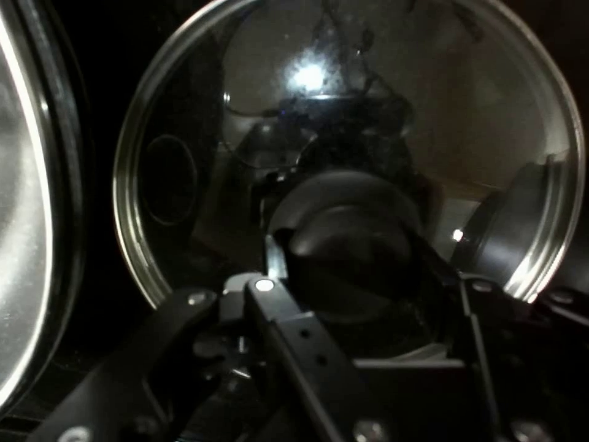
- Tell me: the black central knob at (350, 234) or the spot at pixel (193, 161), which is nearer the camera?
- Closer: the black central knob at (350, 234)
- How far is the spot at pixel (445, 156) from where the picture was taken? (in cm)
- It's about 19.6 cm away.
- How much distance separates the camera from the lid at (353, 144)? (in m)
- Somewhere near 0.190 m.
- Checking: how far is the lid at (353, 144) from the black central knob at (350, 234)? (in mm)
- I'd say 53 mm.
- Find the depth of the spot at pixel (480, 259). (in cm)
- About 21.3 cm.
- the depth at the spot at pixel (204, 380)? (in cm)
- The depth is 11.6 cm.
